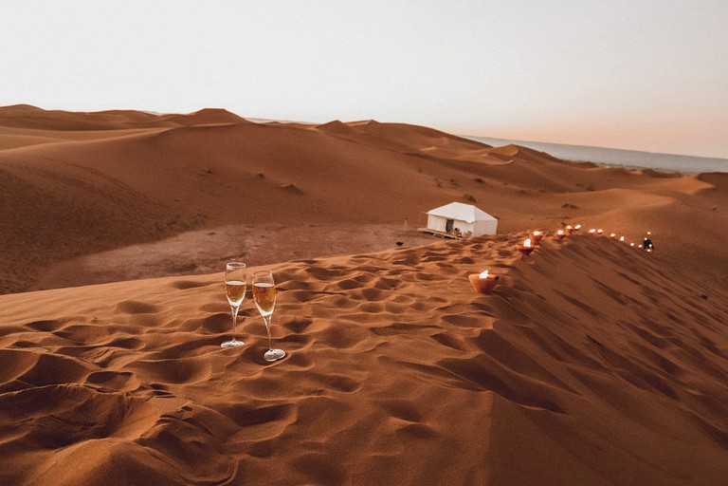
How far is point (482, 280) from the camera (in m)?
3.74
